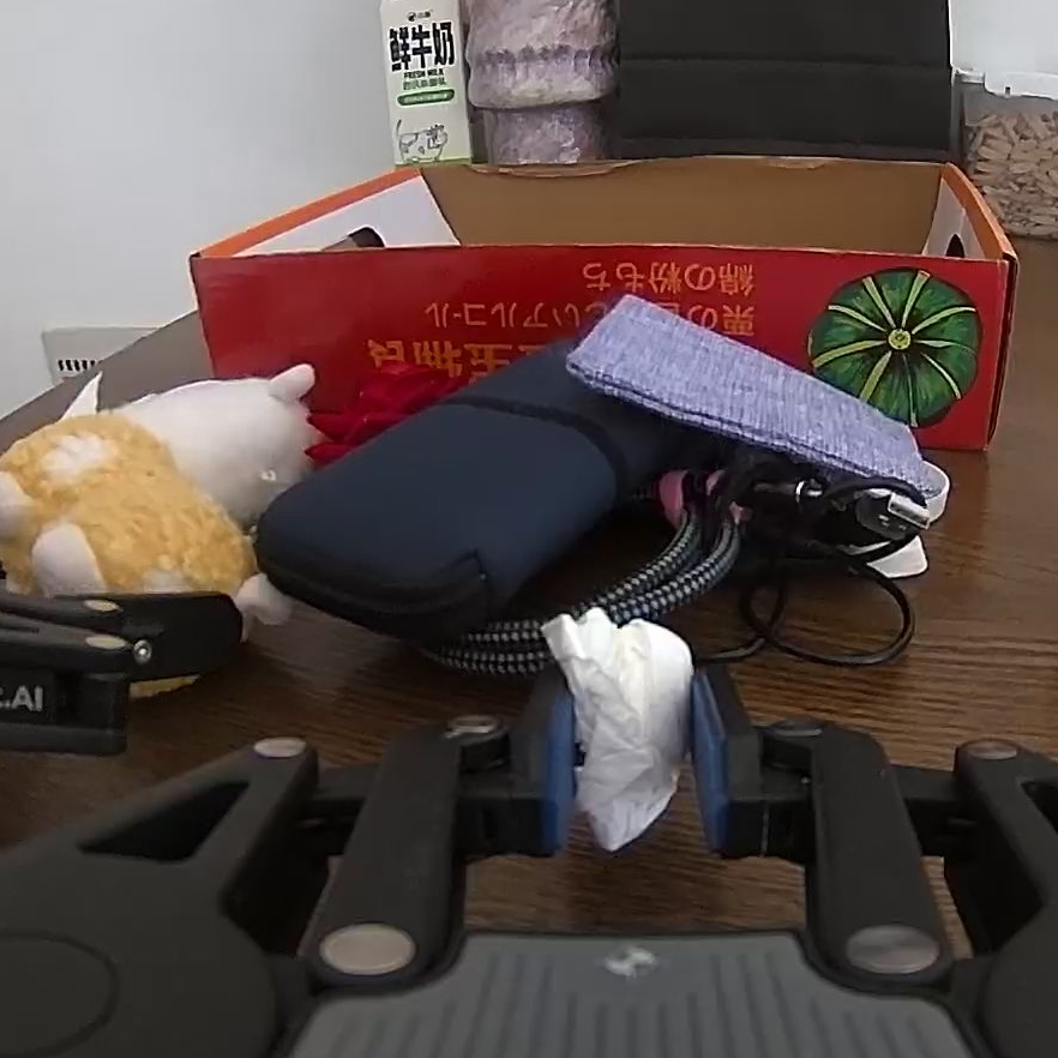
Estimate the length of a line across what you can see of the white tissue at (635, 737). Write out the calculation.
Real size ~ 3.2 cm
Opposite edges: (613, 624), (653, 823)
Size in the image = sqrt((653 - 613)**2 + (823 - 624)**2) = 203 px
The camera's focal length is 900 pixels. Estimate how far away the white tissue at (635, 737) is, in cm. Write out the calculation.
Depth = focal length * real size / size in the image = 900 * 3.2 / 203 = 14.2 cm
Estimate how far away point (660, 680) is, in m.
0.135
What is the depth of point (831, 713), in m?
0.200
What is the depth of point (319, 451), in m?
0.282
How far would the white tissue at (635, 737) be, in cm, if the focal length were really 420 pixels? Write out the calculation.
Depth = focal length * real size / size in the image = 420 * 3.2 / 203 = 6.6 cm
